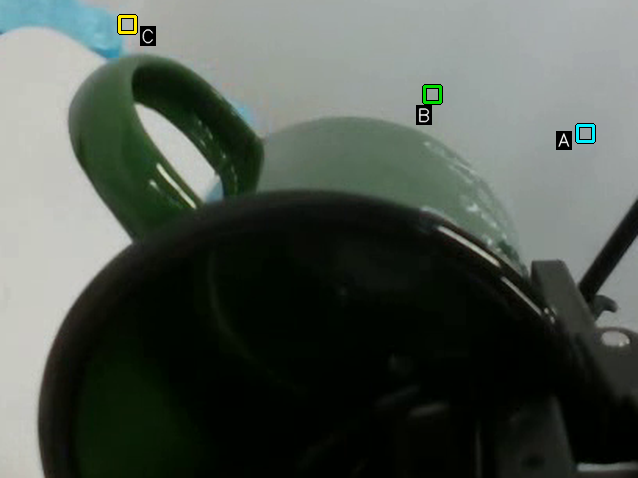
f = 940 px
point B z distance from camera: 108.3 cm.
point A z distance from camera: 102.8 cm.
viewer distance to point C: 120.2 cm.
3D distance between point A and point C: 58.3 cm.
